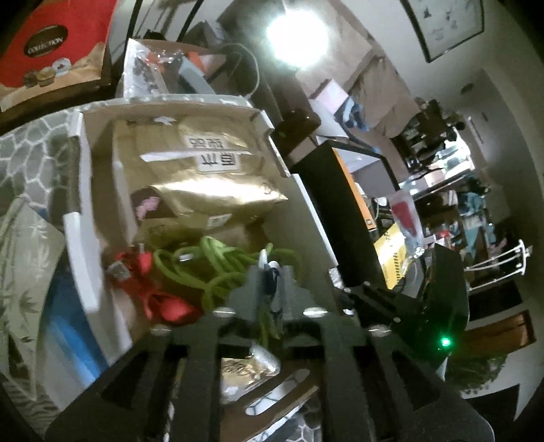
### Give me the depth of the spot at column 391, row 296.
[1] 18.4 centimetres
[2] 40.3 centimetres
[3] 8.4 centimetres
[1]

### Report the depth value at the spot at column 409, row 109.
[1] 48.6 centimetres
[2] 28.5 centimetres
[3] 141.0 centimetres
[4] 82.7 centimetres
[3]

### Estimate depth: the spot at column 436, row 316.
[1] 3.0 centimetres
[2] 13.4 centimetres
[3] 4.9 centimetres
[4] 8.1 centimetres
[4]

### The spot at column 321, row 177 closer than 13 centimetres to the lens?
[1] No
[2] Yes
[1]

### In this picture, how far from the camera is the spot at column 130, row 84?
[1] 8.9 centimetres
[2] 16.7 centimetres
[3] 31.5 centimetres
[3]

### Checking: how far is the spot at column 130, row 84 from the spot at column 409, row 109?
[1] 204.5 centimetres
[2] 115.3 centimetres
[1]

